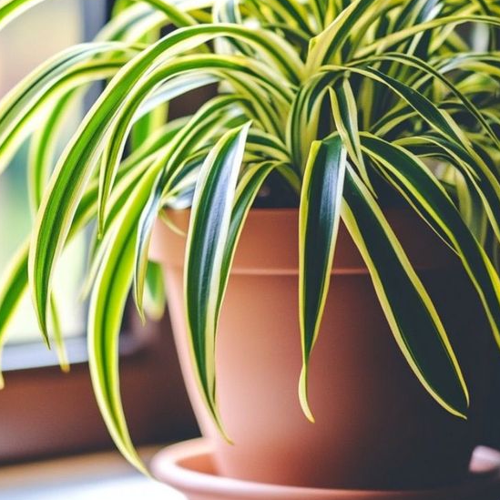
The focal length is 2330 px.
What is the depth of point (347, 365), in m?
0.942
